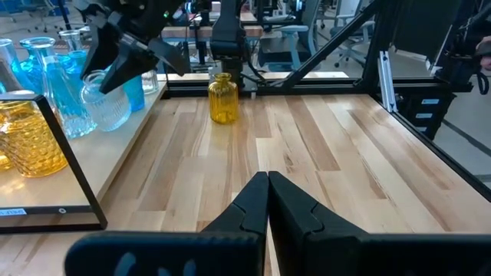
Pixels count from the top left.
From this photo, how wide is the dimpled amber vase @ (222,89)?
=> 0.058 meters.
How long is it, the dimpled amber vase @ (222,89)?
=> 0.105 meters.
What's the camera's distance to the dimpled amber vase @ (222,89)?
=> 0.503 meters.
